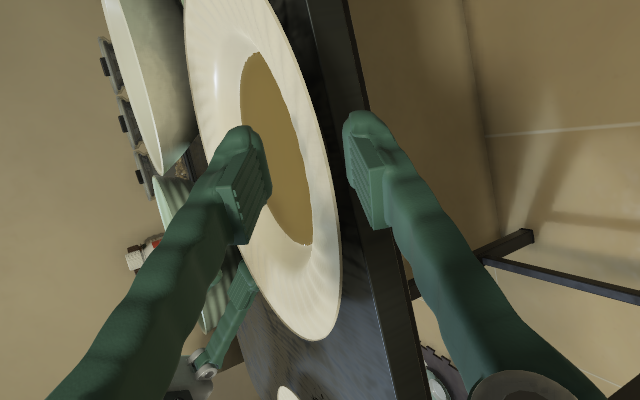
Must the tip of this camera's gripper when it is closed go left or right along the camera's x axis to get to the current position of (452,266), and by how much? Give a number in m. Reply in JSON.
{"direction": "right", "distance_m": 0.036}

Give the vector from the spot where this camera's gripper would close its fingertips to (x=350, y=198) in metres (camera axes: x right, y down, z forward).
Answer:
(0.023, 0.017, 0.067)

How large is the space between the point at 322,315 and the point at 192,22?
224 millimetres

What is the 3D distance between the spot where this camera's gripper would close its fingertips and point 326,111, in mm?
69

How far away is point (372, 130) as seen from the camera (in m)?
0.156

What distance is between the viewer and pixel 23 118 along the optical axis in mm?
687

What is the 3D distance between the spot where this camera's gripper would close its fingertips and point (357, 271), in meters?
0.110

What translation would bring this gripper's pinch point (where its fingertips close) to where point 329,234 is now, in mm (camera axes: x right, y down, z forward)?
(10, 34, 28)

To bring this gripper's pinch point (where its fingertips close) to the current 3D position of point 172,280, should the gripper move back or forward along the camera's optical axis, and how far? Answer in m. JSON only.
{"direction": "back", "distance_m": 0.066}

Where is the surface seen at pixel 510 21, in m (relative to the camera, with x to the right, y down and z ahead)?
(0.425, -0.398, 0.955)

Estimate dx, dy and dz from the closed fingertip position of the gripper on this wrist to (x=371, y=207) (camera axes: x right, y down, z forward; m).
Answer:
(0.023, 0.021, -0.031)

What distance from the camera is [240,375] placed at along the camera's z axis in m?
2.427

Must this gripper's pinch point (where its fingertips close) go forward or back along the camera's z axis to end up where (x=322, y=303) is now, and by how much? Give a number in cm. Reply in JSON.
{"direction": "forward", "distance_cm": 6.5}

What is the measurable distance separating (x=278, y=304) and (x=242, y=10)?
206 millimetres

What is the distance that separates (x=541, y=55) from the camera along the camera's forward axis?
91.4cm

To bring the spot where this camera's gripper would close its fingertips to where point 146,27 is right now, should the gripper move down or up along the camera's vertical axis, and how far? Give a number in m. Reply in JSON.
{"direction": "up", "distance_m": 0.126}

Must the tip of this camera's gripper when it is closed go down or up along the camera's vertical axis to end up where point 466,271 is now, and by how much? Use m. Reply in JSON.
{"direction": "down", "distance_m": 0.034}

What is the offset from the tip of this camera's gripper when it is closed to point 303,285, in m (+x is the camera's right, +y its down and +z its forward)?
(-0.005, 0.073, 0.100)

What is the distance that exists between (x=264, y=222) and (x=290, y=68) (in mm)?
191

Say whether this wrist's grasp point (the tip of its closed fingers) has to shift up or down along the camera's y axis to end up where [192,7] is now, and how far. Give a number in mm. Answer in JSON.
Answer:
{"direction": "up", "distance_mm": 115}
